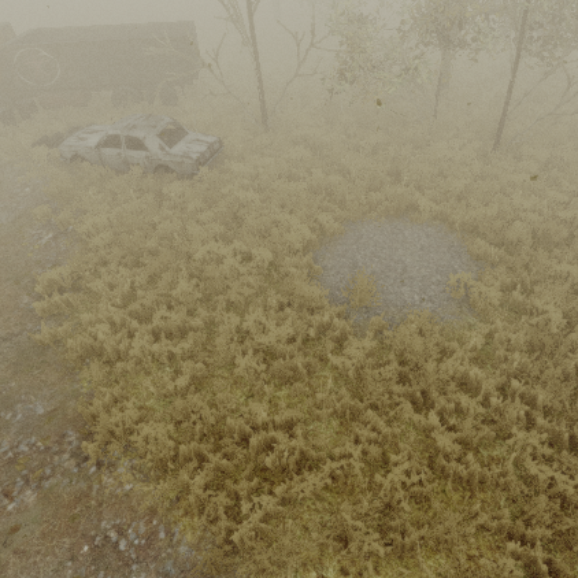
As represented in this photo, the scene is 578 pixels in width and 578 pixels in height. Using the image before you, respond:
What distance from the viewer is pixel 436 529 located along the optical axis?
17.4ft

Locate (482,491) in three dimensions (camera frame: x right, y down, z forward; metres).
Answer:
(2.45, 2.50, 5.63)

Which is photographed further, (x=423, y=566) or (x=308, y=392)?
(x=308, y=392)

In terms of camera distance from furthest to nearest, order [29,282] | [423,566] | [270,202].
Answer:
[270,202], [29,282], [423,566]

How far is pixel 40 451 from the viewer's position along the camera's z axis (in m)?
6.58

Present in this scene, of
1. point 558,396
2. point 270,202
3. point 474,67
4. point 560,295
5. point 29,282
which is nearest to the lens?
point 558,396

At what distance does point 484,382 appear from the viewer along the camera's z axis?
6394 millimetres

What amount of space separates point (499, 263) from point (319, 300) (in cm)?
353

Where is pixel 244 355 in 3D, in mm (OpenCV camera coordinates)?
(-693, 1033, 7390)

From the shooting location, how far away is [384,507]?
5.52 m

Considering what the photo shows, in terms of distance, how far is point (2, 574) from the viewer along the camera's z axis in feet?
18.1

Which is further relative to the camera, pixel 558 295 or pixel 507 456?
pixel 558 295

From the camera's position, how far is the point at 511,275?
26.2 feet

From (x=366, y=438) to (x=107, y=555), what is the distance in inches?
130

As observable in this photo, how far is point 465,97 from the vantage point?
47.4 ft

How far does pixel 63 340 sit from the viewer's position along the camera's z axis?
8.06 m

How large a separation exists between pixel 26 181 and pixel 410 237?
34.8 feet

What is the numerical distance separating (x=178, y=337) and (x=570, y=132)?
505 inches

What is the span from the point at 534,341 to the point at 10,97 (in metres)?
17.7

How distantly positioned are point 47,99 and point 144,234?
9.44m

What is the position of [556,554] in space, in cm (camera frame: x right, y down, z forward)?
(304, 296, 507)

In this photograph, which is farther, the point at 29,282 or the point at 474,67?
the point at 474,67

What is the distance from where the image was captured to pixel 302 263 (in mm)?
8611
